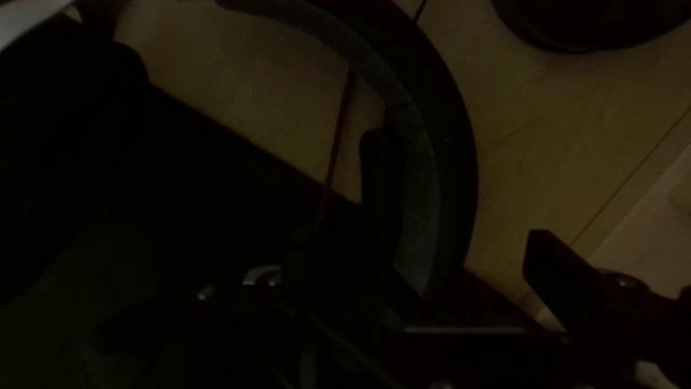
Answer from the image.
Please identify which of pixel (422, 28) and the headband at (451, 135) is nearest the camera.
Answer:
The headband at (451, 135)
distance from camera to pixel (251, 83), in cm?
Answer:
18.9 cm
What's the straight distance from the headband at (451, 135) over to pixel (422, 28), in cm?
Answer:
6.2 cm
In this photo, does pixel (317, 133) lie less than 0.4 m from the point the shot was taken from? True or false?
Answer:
True
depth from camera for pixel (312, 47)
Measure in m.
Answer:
0.185 m
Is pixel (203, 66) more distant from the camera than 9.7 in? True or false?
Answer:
False
